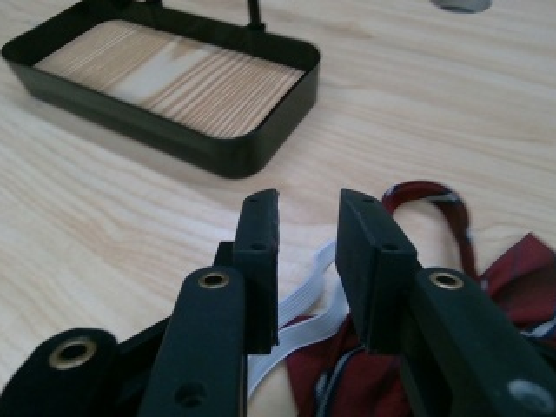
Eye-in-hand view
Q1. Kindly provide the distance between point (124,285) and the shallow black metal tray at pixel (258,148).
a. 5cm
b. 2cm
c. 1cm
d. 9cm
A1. d.

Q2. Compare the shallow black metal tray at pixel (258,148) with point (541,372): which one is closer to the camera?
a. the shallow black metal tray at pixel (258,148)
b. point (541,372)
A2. b.

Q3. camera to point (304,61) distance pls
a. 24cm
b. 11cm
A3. a.

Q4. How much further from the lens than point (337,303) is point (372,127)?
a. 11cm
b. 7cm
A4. b.

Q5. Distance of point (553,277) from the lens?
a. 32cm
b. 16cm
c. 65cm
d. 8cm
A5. b.

